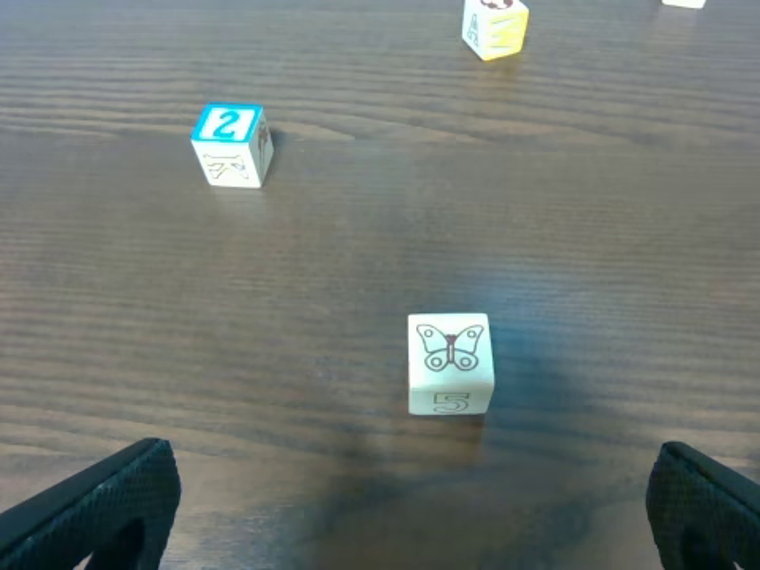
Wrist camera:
Prompt: In a camera frame with z pointing forward, is the z-offset from the butterfly block at (448, 363) to the yellow-sided block at (496, 24) positive or negative?
Options: negative | positive
Response: positive

Prompt: Suppose a lens blur is added that grows stronger with distance from the camera. Which of the yellow-sided block at (496, 24) or the butterfly block at (448, 363) would be more blurred?
Options: the butterfly block | the yellow-sided block
Response: the yellow-sided block

